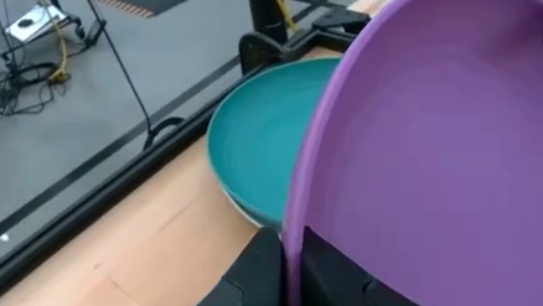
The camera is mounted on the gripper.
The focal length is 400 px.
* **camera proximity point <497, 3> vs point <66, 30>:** Point <497, 3>
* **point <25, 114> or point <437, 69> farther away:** Point <25, 114>
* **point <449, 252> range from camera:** 13.8 centimetres
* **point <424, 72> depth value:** 13.9 centimetres
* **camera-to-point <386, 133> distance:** 12.9 centimetres
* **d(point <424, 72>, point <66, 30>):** 323.5 centimetres
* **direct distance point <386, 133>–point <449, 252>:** 4.8 centimetres
